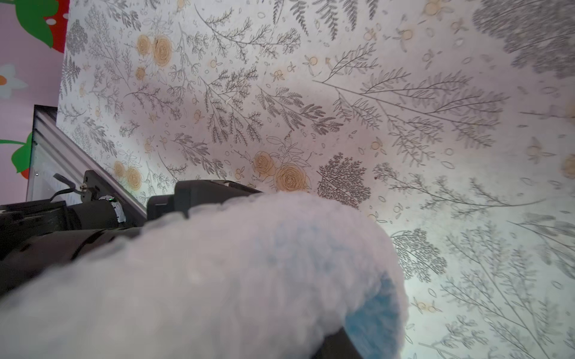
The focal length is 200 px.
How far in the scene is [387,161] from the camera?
0.205 m

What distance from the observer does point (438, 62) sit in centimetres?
18.1

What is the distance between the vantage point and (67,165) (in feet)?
1.374

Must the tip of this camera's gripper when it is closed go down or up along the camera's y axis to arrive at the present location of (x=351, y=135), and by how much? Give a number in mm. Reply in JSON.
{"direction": "up", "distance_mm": 91}

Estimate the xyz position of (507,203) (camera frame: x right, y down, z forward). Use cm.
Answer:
(19.4, 2.2, 17.4)

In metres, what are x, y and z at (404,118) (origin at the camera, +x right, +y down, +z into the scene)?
(0.116, -0.052, 0.195)

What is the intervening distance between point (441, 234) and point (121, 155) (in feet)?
1.583

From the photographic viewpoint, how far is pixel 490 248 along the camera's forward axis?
183 mm

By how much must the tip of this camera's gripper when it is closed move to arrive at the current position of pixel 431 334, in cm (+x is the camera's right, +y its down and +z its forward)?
(15.2, 10.2, 11.4)

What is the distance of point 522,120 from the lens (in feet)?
0.541

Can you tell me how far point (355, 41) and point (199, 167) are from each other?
0.247 meters

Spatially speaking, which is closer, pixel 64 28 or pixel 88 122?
pixel 88 122

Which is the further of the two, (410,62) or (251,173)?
(251,173)

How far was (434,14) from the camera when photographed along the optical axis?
0.178 m

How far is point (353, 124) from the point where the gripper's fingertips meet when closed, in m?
0.171

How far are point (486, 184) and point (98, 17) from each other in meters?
0.582

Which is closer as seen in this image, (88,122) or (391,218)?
(391,218)

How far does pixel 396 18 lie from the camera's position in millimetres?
188

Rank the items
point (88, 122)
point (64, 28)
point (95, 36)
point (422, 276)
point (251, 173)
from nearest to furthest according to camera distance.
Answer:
1. point (422, 276)
2. point (251, 173)
3. point (95, 36)
4. point (88, 122)
5. point (64, 28)

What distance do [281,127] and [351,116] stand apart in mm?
81

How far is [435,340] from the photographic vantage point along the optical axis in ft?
0.682

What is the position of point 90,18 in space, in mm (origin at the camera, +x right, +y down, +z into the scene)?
(-337, -256, 349)

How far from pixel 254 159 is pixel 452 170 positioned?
0.684 feet

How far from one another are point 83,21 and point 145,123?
0.727 feet

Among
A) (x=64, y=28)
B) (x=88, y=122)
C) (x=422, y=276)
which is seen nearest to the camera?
(x=422, y=276)

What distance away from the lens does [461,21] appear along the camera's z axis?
0.172m

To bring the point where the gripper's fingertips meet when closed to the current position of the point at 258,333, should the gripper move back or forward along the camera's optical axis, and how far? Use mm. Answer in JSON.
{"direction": "back", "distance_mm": 45}
